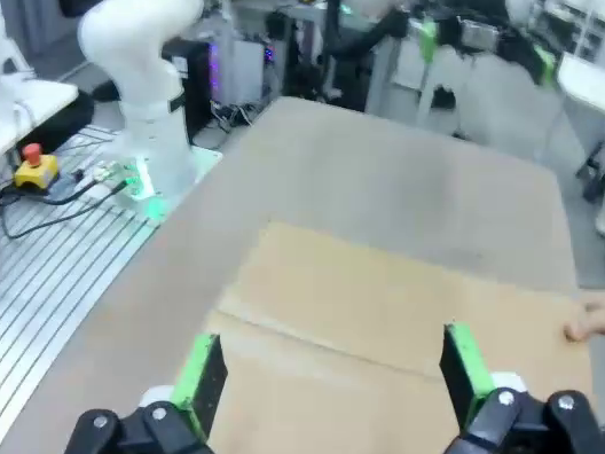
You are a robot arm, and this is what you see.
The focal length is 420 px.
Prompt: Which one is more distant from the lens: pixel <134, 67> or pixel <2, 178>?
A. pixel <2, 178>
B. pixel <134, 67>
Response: A

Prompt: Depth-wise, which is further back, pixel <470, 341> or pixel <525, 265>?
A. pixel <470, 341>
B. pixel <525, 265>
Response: B

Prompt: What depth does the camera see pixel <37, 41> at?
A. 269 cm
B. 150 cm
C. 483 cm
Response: A

